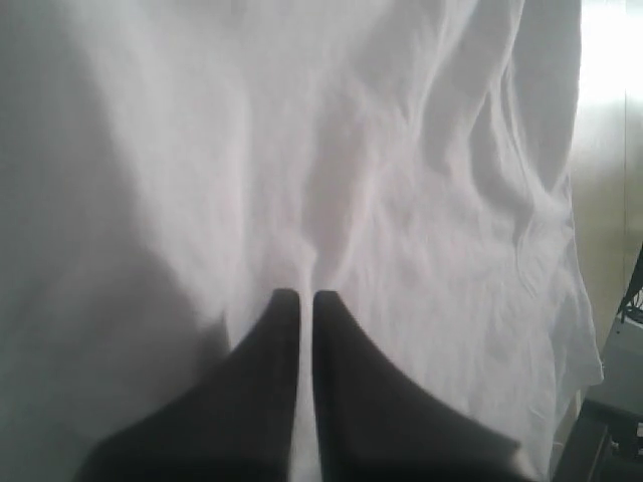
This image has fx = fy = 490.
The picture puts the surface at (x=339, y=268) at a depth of 15.9 cm.
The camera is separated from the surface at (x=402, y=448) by 5.3 cm.
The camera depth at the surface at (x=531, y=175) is 30.9 cm.
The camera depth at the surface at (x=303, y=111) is 14.4 cm.
